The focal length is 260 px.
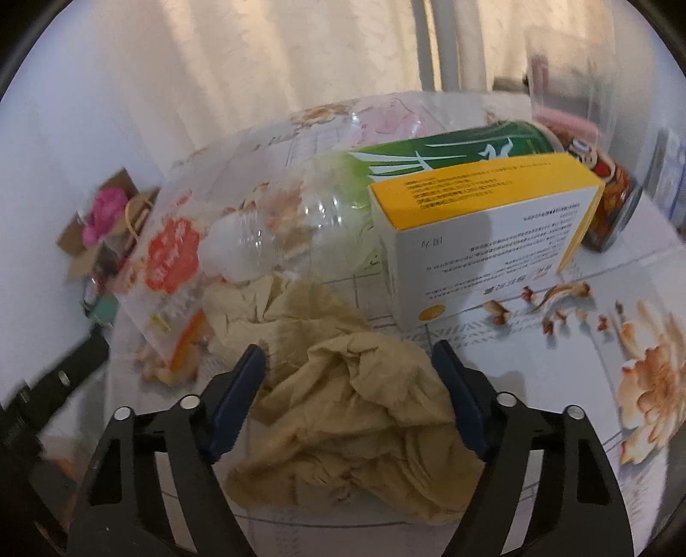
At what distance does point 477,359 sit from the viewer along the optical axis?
0.12 meters

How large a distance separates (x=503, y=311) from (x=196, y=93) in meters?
1.24

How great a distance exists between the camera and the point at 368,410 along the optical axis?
9.5 cm

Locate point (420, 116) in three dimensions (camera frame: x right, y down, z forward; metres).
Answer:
(0.107, -0.244, 0.330)

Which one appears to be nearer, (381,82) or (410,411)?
(410,411)

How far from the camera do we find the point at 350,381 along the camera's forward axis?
9.9 cm

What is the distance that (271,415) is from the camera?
11.2 centimetres

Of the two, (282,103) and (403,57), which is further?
(282,103)

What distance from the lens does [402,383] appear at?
0.09 meters

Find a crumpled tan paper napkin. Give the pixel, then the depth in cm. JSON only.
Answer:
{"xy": [356, 410], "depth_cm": 9.6}

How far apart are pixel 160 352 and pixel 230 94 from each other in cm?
107.1

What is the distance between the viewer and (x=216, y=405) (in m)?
0.07

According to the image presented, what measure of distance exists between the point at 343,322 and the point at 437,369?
0.06m

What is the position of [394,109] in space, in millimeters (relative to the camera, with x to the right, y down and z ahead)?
(74, -280, 364)

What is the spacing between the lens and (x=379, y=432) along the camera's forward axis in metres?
0.10

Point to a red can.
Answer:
(613, 201)

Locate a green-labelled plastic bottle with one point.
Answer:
[386,171]

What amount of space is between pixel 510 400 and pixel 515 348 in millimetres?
67

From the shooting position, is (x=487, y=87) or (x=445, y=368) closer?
(x=445, y=368)

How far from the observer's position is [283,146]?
1.125 ft
